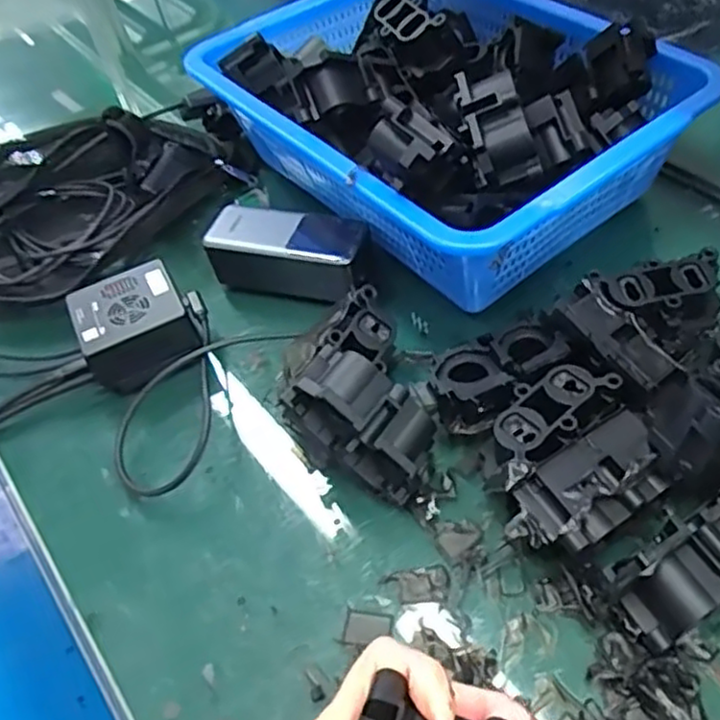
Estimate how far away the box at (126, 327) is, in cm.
52.6
